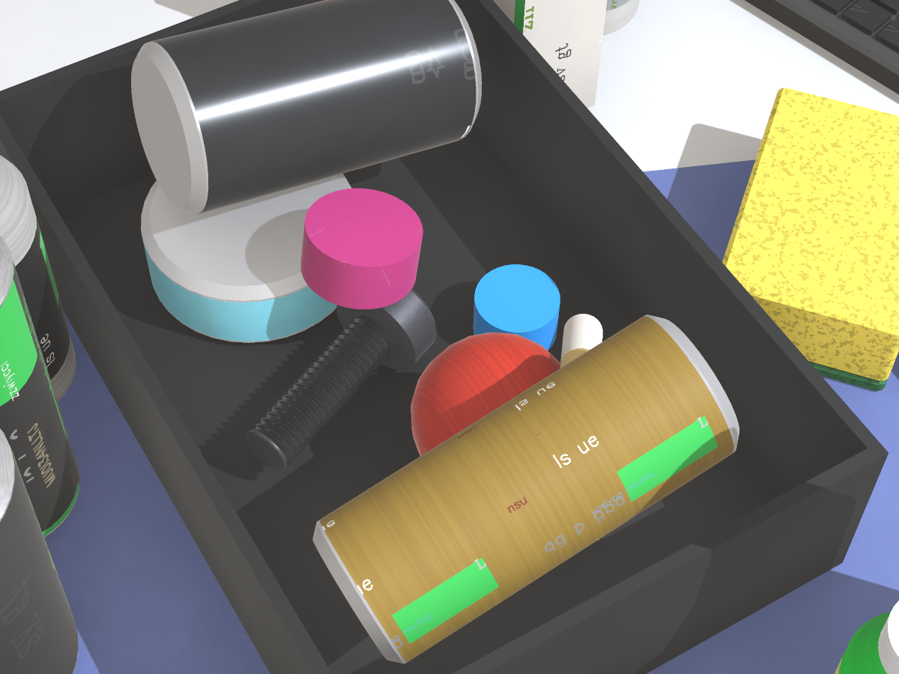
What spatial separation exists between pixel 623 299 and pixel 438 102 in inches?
4.32

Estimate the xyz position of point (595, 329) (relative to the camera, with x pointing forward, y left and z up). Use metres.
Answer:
(0.603, -0.053, 0.003)

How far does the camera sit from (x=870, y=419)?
649mm

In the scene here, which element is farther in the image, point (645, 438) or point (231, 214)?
point (231, 214)

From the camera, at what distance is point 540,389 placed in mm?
534

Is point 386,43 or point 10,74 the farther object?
point 10,74

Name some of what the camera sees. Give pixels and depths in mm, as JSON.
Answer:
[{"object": "sponge", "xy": [825, 234], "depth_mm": 652}]

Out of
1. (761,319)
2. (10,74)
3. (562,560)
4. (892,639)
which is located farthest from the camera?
(10,74)

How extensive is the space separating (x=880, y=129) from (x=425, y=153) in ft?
0.625

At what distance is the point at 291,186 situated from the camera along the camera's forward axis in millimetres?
640

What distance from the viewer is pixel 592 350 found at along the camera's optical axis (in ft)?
1.775

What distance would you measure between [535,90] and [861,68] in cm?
17.9

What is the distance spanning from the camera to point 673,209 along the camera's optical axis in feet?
2.010

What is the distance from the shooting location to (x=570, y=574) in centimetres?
60.5

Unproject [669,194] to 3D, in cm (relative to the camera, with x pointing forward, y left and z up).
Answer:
(71.6, -9.4, 6.1)

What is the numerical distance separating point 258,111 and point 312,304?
84mm

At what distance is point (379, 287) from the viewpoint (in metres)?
0.616

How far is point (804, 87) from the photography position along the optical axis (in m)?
0.756
